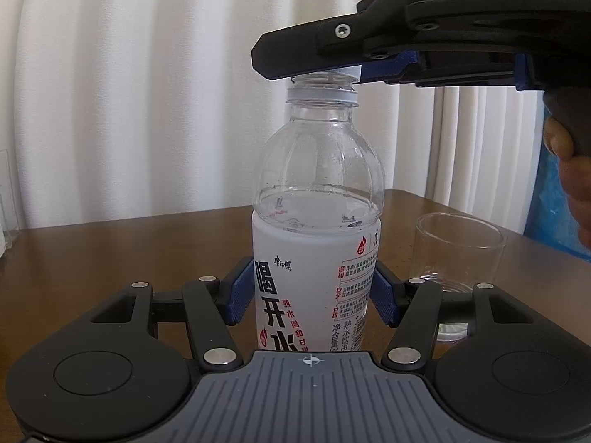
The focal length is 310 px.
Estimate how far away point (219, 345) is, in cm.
6.5
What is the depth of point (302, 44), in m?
0.093
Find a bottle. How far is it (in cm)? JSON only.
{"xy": [317, 202], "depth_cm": 11.7}
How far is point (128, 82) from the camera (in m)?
0.394
